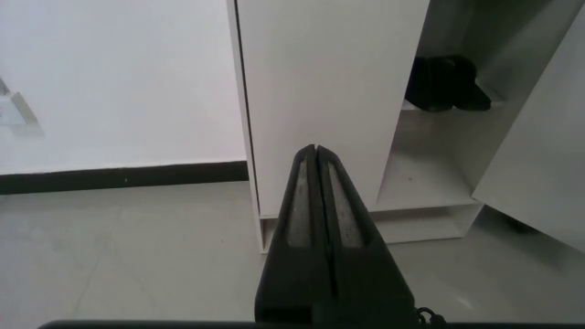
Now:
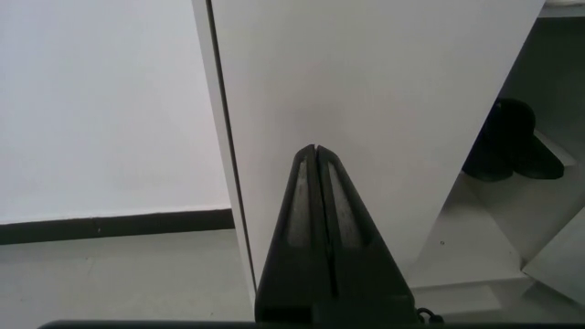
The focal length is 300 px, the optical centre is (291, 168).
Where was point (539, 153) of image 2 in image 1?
[474, 94]
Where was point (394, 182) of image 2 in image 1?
[360, 99]
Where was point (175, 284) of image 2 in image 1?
[193, 220]
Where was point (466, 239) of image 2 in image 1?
[430, 176]
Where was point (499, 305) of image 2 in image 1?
[458, 232]
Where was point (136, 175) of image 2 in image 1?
[161, 129]
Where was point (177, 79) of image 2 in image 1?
[199, 44]
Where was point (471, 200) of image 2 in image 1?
[436, 149]
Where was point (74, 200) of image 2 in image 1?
[108, 152]
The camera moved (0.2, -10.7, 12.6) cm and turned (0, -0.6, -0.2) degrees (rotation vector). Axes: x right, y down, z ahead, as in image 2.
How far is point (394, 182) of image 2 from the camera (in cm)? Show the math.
Match in image 1: (360, 99)
Lens distortion: small
Without the rotation = (360, 99) rotated by (0, 0.6, 0.2) degrees = (364, 99)
Shift in y = 99 - 182 = -83 px
Pixels from centre = 99 - 168 = -69 px
Depth = (focal length × move down - pixels from centre × move ahead) / shift = (300 × (-10.7) - (-69) × 12.6) / (-83) = (-3210 - (-869.4)) / (-83) = -2340.6 / (-83) = 28.2 cm
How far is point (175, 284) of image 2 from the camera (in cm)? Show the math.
Match in image 1: (193, 220)
Lens distortion: small
Without the rotation = (193, 220) rotated by (0, 0.6, 0.2) degrees = (196, 219)
Shift in y = 219 - 284 = -65 px
Pixels from centre = 219 - 168 = 51 px
Depth = (focal length × move down - pixels from centre × move ahead) / shift = (300 × (-10.7) - 51 × 12.6) / (-65) = (-3210 - 642.6) / (-65) = -3852.6 / (-65) = 59.3 cm
